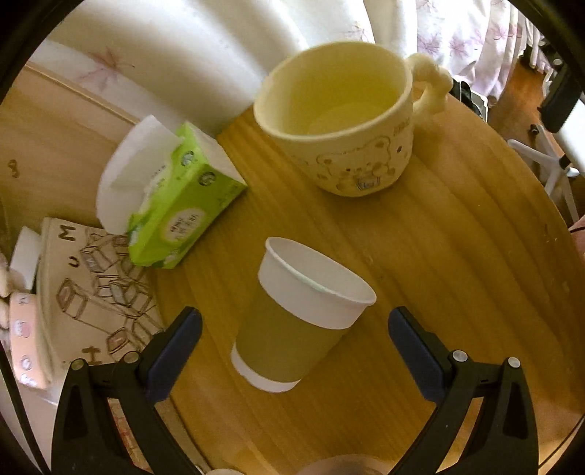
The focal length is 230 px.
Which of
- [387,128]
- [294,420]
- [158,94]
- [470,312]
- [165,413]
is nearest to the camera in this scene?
[387,128]

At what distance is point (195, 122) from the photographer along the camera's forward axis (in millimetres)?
236

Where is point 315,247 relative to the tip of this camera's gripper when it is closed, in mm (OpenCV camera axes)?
(18, -33, 43)

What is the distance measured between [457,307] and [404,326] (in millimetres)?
69

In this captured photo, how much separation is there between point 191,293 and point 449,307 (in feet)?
0.788

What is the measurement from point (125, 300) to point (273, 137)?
24.6 cm

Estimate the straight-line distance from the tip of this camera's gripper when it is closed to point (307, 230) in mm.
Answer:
68

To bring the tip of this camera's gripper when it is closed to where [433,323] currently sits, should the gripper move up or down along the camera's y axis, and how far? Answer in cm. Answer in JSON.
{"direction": "down", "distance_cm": 1.9}

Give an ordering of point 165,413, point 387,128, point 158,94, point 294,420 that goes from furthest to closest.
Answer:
point 165,413 > point 158,94 > point 294,420 > point 387,128

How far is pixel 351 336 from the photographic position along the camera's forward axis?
0.149 metres

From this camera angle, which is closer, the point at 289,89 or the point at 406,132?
the point at 406,132

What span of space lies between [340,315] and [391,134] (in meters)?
0.090

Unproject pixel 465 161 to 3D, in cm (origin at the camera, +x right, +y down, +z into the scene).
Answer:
(13.9, -6.7, 13.0)

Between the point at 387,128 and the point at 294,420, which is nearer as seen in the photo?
the point at 387,128

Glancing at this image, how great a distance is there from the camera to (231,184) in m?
0.192

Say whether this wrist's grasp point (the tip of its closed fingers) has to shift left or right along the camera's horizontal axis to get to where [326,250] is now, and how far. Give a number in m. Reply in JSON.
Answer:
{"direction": "right", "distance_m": 0.026}

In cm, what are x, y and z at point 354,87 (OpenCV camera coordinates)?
(4.7, -11.8, 13.3)

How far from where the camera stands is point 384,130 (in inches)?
3.41

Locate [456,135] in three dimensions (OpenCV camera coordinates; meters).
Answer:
(0.140, -0.093, 0.135)

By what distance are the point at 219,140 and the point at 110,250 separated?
0.205m

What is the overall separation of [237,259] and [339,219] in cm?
10.0

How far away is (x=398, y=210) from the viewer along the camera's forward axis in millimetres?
150

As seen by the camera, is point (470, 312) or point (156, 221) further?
point (156, 221)

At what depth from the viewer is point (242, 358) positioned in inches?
4.77

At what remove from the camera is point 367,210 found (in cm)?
16.1

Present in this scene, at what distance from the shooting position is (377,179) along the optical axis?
0.129m

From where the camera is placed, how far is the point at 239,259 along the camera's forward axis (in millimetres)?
203
